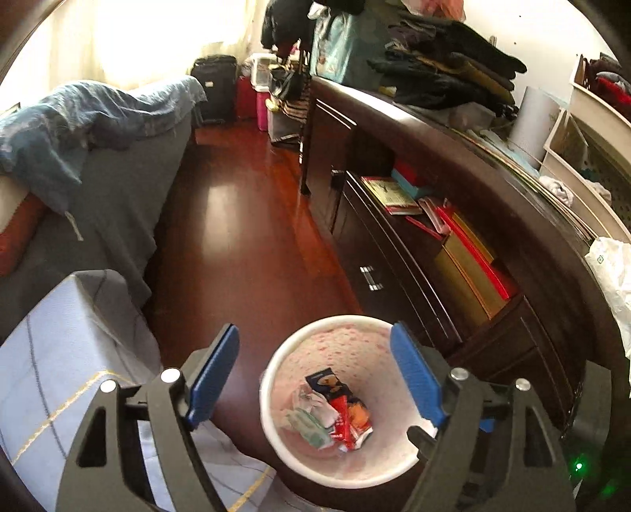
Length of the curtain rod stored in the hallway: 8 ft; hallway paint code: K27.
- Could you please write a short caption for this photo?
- Gripper over a bin in a cluttered bedroom
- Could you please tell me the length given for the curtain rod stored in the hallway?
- 8 ft
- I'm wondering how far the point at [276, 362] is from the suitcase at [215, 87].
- 244.1 cm
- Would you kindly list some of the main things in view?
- Bed, wooden cabinet, bin, suitcase, folded clothes, gripper
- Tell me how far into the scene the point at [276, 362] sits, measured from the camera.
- 25.4 cm
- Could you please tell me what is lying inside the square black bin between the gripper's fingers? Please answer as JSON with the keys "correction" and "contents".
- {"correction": "The bin is round and whitish, not square and black", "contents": "crumpled wrappers and packaging"}
